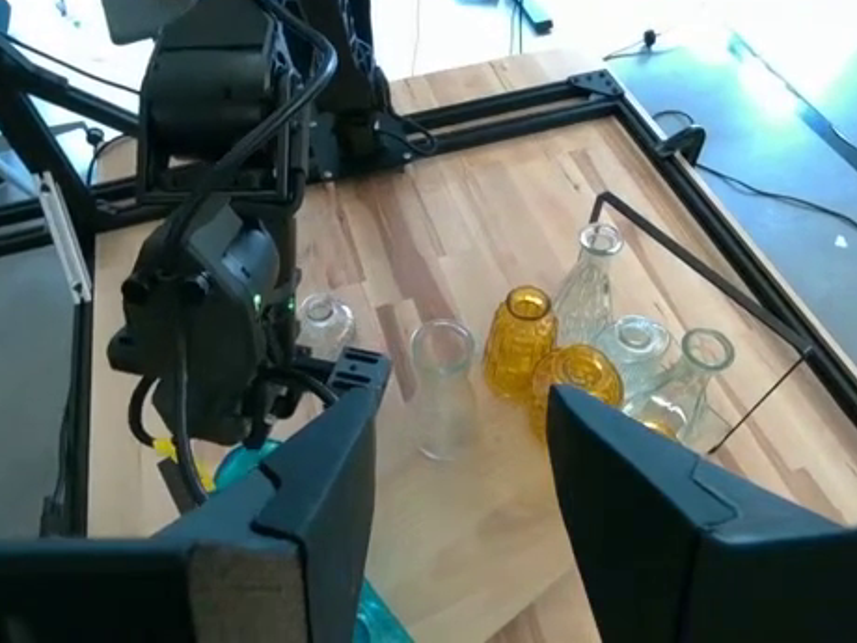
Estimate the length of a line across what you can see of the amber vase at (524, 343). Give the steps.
Actual size ~ 5.1 cm
Edge pixels: (491, 332), (549, 352)
Apparent size = sqrt((549 - 491)**2 + (352 - 332)**2) = 61 px
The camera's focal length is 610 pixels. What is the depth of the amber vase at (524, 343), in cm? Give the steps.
Distance from the camera = focal length * actual size / apparent size = 610 * 5.1 / 61 = 51.0 cm
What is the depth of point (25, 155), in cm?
68.0
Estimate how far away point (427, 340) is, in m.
0.444
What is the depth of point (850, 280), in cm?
172.1
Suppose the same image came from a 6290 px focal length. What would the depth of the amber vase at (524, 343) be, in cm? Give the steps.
Distance from the camera = focal length * actual size / apparent size = 6290 * 5.1 / 61 = 525.9 cm
